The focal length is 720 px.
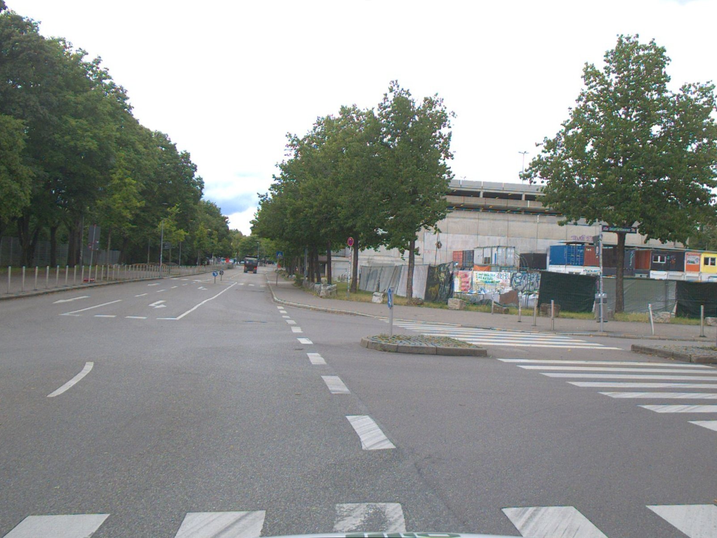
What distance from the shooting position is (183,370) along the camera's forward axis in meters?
10.6

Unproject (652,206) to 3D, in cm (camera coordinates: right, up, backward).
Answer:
(1121, 225, -2747)

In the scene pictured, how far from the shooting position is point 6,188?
3363 cm

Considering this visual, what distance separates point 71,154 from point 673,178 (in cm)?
3523

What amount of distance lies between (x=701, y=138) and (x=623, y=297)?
7.39 meters

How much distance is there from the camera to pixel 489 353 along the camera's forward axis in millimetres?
14179

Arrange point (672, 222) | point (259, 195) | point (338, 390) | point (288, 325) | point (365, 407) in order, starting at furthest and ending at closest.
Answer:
point (259, 195), point (672, 222), point (288, 325), point (338, 390), point (365, 407)

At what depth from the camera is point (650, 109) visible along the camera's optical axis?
29522mm

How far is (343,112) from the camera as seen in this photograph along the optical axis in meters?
44.6

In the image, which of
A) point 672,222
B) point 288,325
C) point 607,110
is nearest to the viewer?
point 288,325

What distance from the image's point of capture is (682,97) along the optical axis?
29316 mm

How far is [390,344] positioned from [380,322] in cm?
889

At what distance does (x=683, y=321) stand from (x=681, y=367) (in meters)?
16.0

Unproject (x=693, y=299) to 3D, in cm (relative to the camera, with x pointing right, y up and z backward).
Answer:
(1627, -139, -3495)

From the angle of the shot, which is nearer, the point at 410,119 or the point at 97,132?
the point at 410,119

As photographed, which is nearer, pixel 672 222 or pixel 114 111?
pixel 672 222

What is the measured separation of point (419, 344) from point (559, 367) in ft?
9.40

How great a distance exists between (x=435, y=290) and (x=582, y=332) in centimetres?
1441

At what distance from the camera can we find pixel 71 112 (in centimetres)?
4484

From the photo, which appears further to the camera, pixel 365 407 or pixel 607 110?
pixel 607 110

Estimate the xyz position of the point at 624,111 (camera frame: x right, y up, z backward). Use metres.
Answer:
(11.00, 6.22, -29.84)

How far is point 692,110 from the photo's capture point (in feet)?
99.3

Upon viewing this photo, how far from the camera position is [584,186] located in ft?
98.4
